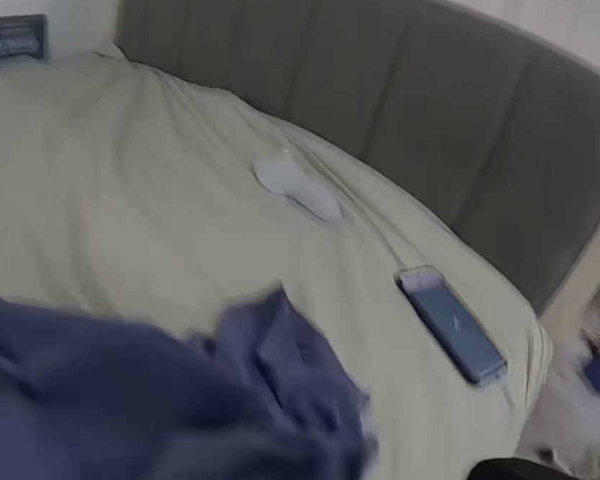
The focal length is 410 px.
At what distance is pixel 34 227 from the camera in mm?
336

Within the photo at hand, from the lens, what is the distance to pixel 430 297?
455mm

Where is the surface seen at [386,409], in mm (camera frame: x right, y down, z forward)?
(76, 138, 321)

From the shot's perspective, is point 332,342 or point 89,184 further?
point 89,184

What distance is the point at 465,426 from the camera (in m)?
0.341

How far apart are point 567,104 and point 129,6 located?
3.189 feet

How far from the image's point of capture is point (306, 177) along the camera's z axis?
1.758 feet

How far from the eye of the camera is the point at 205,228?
42.4 centimetres

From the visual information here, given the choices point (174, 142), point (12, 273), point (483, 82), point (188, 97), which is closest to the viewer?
point (12, 273)

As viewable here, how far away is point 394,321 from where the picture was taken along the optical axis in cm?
41.2

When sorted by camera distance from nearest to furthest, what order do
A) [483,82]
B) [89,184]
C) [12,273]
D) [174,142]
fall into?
1. [12,273]
2. [89,184]
3. [483,82]
4. [174,142]

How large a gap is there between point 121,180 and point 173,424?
1.013ft

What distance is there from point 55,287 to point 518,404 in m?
0.476

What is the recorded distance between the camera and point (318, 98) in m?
0.622

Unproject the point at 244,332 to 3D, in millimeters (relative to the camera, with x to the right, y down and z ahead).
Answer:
(-43, 74, 321)

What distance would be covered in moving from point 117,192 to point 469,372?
41.7 cm

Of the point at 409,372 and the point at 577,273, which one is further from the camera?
the point at 577,273

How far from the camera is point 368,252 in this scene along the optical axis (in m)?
0.487

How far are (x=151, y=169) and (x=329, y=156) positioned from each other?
0.259 metres

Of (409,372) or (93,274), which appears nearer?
(93,274)

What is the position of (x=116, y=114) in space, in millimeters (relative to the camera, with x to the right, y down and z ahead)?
(-280, -202, 579)

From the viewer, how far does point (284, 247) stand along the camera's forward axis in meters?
0.444

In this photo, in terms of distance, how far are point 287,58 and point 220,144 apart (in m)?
0.193
